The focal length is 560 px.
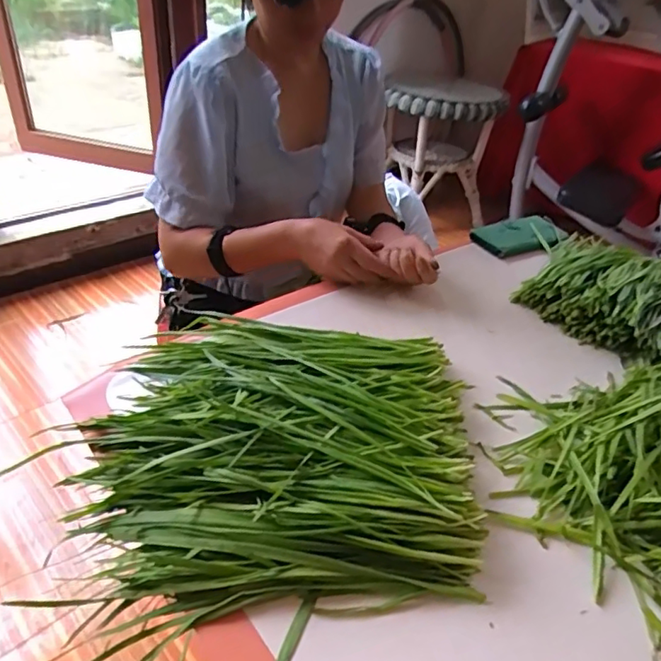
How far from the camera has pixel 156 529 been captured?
432 millimetres

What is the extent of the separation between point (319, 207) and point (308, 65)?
0.257 m

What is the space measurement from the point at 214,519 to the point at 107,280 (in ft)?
5.610

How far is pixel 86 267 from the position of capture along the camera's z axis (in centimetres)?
203.5

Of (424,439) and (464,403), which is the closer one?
(424,439)

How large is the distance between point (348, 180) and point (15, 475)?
100.6cm

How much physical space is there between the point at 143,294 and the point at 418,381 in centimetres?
163.8

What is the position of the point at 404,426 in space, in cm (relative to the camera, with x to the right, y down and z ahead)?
(6.6, 8.6, 50.1)

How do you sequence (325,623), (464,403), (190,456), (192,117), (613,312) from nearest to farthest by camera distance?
(325,623)
(190,456)
(464,403)
(613,312)
(192,117)

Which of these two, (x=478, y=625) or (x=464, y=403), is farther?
(x=464, y=403)

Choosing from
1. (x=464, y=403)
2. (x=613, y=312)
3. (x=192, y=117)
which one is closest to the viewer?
(x=464, y=403)

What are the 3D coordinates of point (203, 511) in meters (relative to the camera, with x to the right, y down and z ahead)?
(-0.100, 0.142, 0.439)

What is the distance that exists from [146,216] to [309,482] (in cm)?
189.3

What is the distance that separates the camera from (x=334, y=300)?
0.753 metres

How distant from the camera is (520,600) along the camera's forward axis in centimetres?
42.3

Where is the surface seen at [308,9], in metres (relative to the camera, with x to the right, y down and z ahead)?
(-0.031, -0.451, 0.787)

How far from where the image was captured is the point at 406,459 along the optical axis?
473mm

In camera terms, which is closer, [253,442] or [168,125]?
[253,442]

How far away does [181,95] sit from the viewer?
0.820m

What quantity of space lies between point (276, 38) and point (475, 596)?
807 millimetres

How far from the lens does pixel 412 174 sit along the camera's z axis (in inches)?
107.70

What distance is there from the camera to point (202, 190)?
2.758ft

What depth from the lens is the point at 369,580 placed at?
419 millimetres
